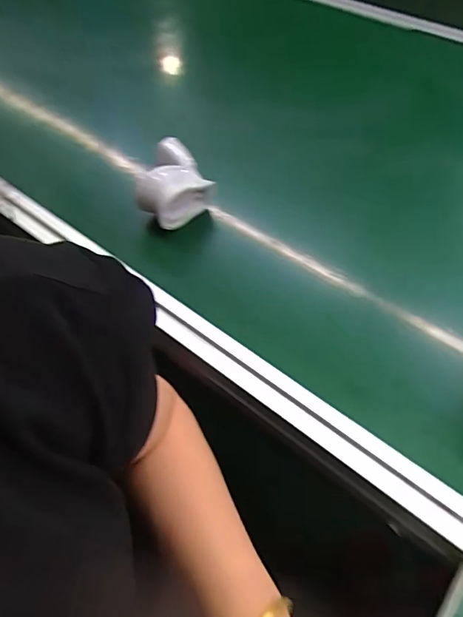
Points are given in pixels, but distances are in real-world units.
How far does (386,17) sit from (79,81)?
661 mm

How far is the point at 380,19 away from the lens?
0.848 m

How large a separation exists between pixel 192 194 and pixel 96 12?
2.230 feet

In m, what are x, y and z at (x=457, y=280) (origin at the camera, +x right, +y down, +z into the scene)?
(0.705, -0.089, 1.398)

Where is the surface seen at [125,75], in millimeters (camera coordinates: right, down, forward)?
(-228, -499, 961)

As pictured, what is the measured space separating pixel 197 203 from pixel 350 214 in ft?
2.541

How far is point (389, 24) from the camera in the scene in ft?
2.744

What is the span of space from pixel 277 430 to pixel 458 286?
1.137m

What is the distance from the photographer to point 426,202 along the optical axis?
47.94 inches

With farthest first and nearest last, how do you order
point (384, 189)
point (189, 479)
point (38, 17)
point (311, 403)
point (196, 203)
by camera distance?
1. point (384, 189)
2. point (38, 17)
3. point (196, 203)
4. point (311, 403)
5. point (189, 479)

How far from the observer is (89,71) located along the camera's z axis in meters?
0.984

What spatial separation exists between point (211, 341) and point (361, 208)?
0.880 meters

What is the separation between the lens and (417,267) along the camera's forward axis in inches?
52.98

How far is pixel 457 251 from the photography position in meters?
1.315

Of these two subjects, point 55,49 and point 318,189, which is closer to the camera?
point 55,49

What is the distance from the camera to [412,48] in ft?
2.843

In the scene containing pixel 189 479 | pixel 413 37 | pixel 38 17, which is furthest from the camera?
pixel 38 17

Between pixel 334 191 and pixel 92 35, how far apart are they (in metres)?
0.682

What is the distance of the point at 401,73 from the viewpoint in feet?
3.092

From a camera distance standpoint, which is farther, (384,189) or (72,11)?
(384,189)

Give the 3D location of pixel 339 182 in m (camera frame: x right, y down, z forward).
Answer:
(0.287, -0.337, 1.197)

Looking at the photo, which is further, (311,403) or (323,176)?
(323,176)

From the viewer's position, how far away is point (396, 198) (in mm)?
1221
